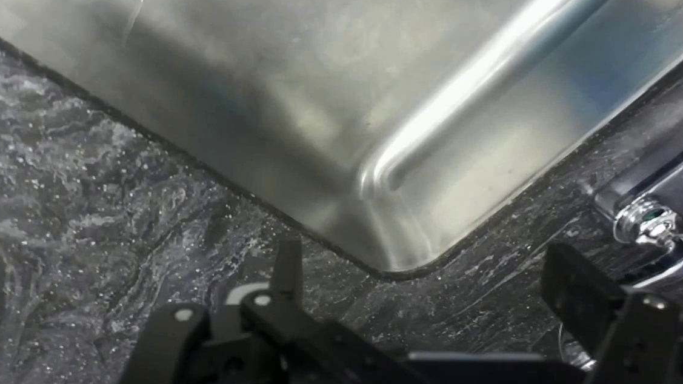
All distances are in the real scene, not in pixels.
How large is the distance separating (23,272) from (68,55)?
129 millimetres

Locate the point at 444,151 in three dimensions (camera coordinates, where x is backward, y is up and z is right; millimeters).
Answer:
(-388, 35, 90)

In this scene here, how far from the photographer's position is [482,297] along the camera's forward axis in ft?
1.135

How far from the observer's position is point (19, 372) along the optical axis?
0.306 m

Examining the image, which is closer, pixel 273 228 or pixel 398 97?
pixel 273 228

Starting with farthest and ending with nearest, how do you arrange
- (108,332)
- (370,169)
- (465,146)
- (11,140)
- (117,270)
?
(370,169) > (465,146) > (108,332) > (117,270) > (11,140)

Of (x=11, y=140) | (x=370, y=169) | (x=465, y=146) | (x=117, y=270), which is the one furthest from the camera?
(x=370, y=169)

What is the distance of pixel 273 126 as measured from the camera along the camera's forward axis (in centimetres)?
38.8

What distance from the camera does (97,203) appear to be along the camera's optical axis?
0.799 feet

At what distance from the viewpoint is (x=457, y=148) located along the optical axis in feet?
1.235

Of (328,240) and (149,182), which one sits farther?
(328,240)

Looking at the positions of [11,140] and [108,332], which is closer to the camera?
[11,140]

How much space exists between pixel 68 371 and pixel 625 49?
45.4 cm

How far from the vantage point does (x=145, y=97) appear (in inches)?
10.83

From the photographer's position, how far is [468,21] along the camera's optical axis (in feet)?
1.218

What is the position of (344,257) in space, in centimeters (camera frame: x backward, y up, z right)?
(-29.9, -4.4, 0.2)

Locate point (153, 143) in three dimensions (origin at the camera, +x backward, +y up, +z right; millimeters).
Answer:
(-230, 25, -97)

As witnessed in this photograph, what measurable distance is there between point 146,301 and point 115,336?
0.041 m

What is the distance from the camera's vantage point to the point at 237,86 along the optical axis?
36.4cm

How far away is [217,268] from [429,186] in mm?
182

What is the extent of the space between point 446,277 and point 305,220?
0.117m

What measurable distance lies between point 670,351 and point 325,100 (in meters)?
0.327

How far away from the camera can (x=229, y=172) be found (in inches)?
10.38
